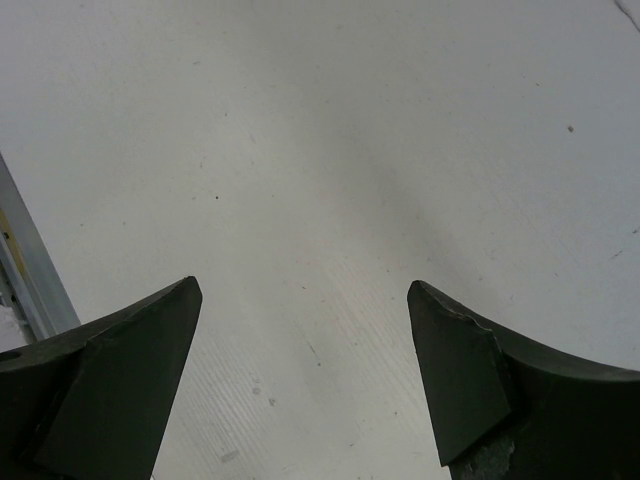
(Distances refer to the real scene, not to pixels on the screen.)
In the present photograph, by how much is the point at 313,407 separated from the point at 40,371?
0.28 meters

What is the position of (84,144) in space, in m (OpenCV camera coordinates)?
(-0.224, -0.096, 0.369)

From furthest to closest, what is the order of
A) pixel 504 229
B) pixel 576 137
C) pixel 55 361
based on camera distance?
1. pixel 576 137
2. pixel 504 229
3. pixel 55 361

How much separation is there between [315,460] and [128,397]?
25.4cm

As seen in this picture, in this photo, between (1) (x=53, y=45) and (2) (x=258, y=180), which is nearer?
(2) (x=258, y=180)

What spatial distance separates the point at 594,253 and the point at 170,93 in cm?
42.6

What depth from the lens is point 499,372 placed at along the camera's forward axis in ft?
0.26

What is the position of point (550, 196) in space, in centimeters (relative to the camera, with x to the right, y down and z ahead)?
(21.5, -4.6, 36.2)

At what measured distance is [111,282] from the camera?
33.8 centimetres

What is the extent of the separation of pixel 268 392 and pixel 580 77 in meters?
0.43

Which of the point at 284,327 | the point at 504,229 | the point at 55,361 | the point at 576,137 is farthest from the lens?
the point at 576,137

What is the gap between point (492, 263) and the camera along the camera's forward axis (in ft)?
1.14

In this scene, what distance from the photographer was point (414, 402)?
0.32 meters

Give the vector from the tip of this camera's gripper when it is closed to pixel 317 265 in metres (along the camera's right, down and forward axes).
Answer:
(0.004, 0.001, 0.194)

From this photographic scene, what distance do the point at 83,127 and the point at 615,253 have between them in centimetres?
51.0

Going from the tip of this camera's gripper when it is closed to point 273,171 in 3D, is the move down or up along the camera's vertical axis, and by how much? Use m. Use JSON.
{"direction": "up", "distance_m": 0.086}

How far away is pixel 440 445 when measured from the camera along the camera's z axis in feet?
0.38

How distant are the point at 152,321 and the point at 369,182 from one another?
0.928 feet

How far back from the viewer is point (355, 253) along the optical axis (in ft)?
1.14

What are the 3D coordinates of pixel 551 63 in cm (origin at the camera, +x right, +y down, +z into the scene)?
(23.7, -18.7, 39.6)

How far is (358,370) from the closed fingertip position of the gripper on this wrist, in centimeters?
19.8

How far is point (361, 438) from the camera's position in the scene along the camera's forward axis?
311mm

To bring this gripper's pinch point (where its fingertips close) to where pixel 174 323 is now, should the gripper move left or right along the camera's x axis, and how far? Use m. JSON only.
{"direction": "left", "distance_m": 0.040}

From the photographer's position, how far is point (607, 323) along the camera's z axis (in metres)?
0.34

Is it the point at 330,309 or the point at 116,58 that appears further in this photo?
the point at 116,58

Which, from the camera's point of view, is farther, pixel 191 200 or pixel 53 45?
pixel 53 45

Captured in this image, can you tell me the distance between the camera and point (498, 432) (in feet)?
0.26
